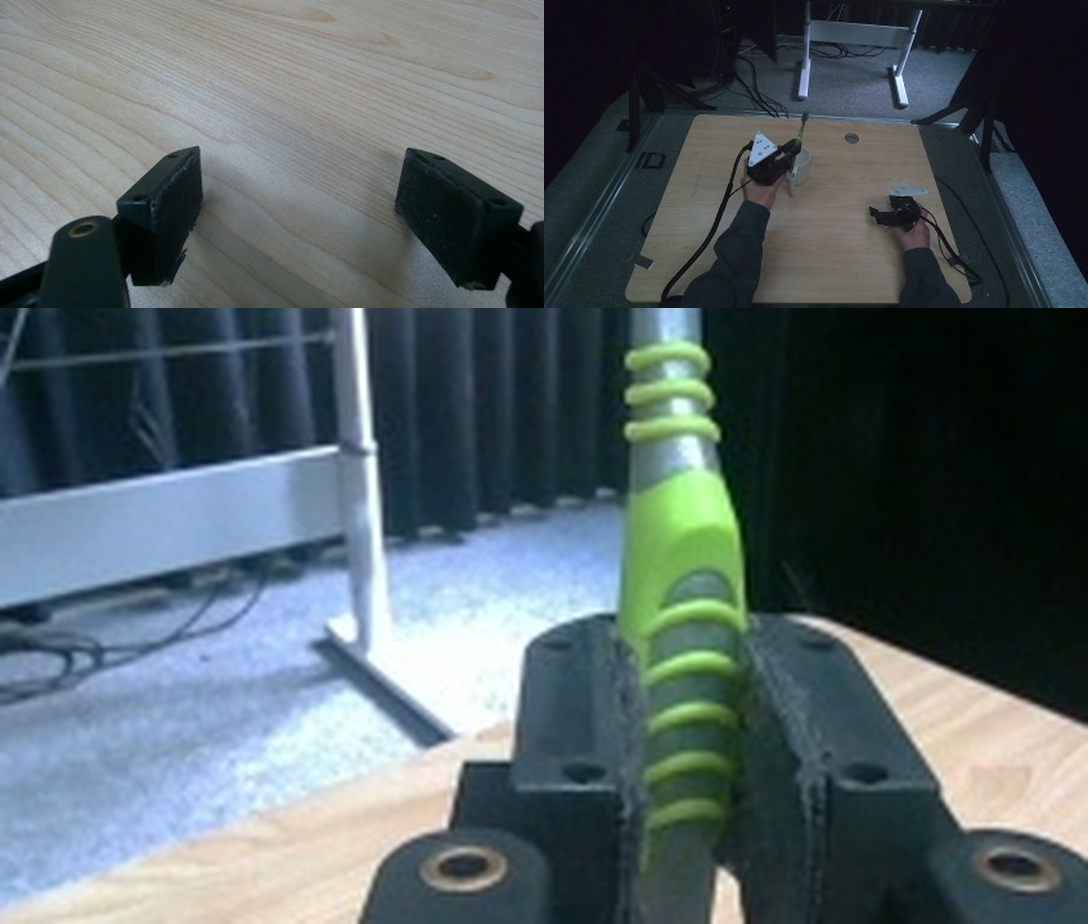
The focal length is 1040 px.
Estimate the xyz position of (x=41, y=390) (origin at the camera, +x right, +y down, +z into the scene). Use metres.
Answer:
(-0.853, -0.378, 1.809)

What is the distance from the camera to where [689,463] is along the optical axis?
0.339 ft

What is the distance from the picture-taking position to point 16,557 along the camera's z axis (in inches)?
59.87

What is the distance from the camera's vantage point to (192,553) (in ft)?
5.513

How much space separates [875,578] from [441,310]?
3.941ft

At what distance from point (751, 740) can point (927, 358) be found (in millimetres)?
1446

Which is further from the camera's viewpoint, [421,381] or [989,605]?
[421,381]

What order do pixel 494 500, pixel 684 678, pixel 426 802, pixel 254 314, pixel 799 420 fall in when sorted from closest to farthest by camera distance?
1. pixel 684 678
2. pixel 426 802
3. pixel 799 420
4. pixel 254 314
5. pixel 494 500

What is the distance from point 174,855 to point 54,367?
1627 mm

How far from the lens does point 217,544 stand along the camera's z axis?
66.70 inches

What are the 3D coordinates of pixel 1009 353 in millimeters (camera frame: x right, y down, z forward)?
(591, -332, 1311)

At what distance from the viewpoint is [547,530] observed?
257.9cm

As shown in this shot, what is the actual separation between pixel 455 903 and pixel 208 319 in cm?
202.8

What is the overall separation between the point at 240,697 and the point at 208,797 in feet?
0.997

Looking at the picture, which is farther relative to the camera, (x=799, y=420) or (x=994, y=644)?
(x=799, y=420)

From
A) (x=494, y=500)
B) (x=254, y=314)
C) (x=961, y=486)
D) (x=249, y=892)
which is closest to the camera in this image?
(x=249, y=892)

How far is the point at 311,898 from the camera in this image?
393 mm

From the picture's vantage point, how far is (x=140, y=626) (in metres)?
2.035

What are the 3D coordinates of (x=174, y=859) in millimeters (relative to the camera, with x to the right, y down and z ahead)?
(-147, 98, 414)

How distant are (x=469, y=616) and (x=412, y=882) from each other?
6.651 ft

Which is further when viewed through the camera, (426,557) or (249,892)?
(426,557)

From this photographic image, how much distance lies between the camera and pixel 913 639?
1.509 meters

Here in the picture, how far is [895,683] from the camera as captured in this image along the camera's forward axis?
559 millimetres
